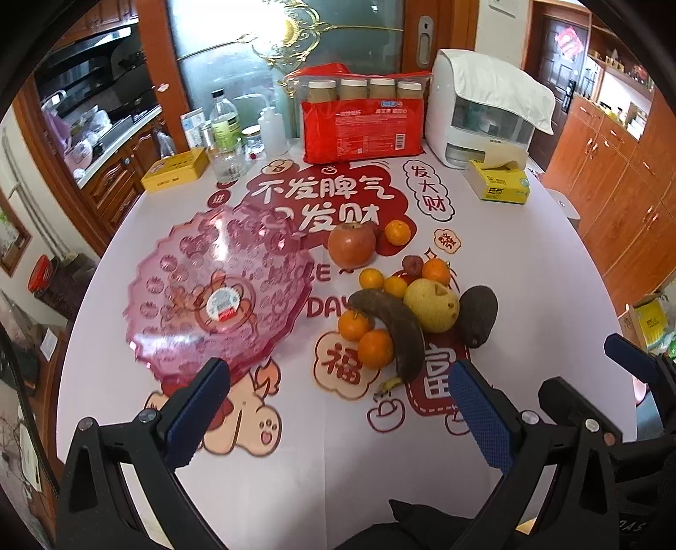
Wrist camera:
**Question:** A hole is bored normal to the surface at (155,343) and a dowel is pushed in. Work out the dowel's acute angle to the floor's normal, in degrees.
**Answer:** 46

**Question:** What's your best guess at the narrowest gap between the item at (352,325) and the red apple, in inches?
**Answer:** 3

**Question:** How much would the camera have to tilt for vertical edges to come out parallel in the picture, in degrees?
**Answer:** 54

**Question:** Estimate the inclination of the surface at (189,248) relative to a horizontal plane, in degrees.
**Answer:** 43

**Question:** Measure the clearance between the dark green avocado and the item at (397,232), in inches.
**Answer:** 5

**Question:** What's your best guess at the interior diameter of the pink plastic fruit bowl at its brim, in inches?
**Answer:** 10

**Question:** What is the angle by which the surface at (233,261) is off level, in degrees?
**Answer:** 36

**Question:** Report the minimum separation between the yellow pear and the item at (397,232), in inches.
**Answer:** 4

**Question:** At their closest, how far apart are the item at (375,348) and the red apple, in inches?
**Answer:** 4

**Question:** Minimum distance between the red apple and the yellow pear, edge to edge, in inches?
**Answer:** 3

